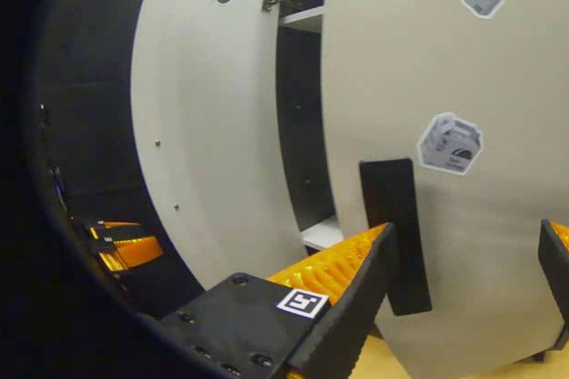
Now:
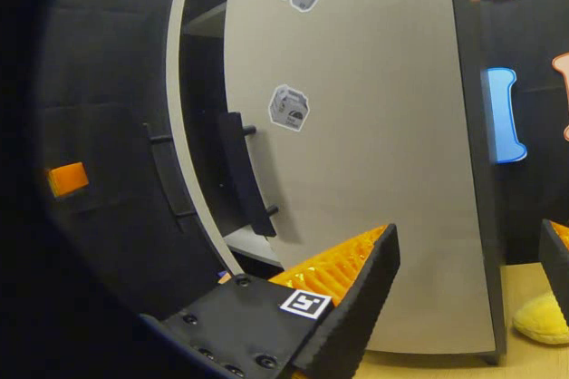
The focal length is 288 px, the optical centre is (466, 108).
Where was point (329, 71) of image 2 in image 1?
[491, 93]
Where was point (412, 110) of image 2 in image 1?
[564, 135]
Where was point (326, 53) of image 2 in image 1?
[490, 76]
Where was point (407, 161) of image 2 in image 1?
[550, 179]
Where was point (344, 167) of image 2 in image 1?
[491, 180]
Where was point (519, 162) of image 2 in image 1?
out of view
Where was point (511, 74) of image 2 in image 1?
out of view
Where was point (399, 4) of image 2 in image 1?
[562, 40]
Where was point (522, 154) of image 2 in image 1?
out of view
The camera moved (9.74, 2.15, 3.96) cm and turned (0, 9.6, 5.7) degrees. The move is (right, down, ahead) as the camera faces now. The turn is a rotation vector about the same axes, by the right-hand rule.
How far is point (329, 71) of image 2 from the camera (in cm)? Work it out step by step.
Match in image 1: (491, 93)
Lens distortion: too large to triangulate
Estimated depth: about 23.2 cm
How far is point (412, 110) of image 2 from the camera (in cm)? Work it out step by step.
Match in image 1: (564, 135)
Lens distortion: too large to triangulate
Estimated depth: about 24.0 cm
